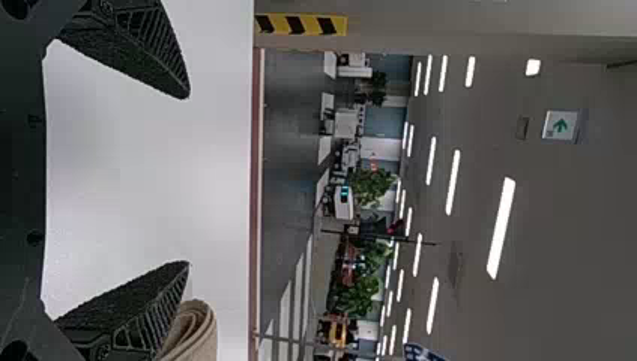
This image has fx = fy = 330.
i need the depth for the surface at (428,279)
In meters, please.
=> The surface at (428,279) sits about 7.49 metres away.
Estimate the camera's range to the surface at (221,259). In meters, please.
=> Depth: 0.46 metres.
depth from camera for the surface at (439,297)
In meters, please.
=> The depth is 6.49 metres.
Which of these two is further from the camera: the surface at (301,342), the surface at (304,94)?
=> the surface at (304,94)
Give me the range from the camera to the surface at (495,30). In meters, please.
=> I'd estimate 1.74 metres.
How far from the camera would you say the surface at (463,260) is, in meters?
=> Around 5.28 metres.
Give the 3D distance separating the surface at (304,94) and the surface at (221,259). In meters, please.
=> Just about 4.61 metres.
